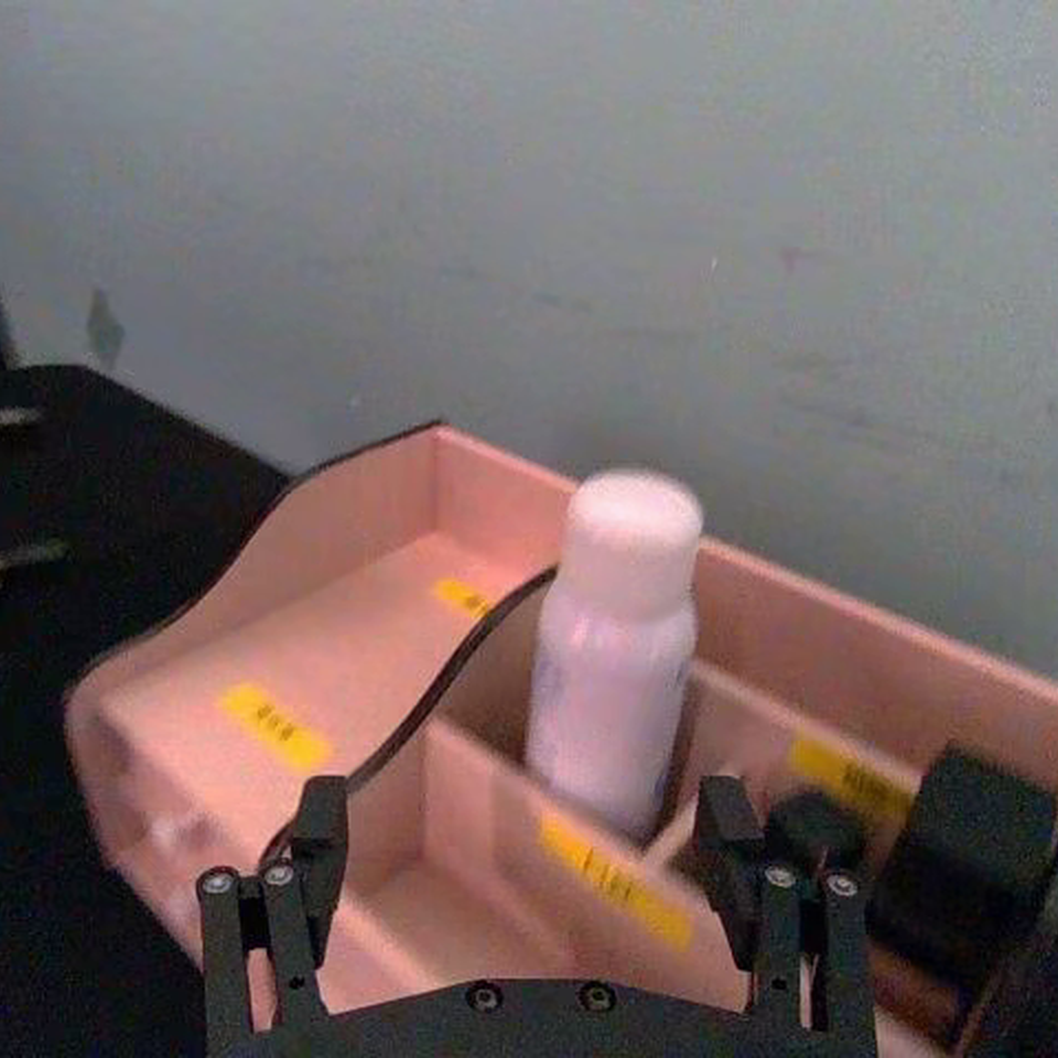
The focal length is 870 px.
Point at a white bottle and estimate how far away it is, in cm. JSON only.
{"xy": [616, 638], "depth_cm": 22.9}
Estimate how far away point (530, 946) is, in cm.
27.4
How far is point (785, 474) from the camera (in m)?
0.387
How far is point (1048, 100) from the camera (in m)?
0.277
